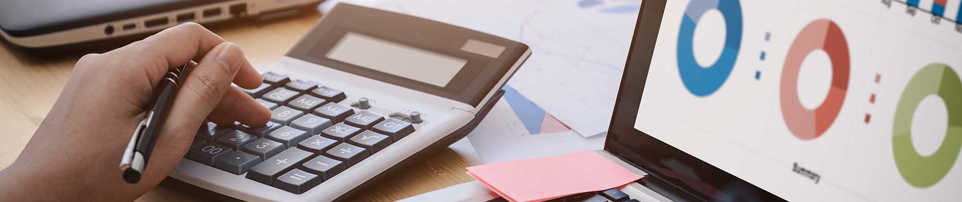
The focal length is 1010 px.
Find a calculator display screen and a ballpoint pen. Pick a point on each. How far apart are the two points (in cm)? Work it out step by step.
Calculator display screen: at (396, 58), depth ≈ 63.9 cm
Ballpoint pen: at (150, 127), depth ≈ 47.0 cm
Offset across the image ≈ 10.8 cm
Depth offset = 63.9 - 47.0 = 16.9 cm
Total distance = √(offset across the image² + depth offset²) = √(10.8² + 16.9²) = 20.1 cm
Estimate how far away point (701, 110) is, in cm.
46.9
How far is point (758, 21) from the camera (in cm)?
44.3
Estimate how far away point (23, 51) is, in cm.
72.3
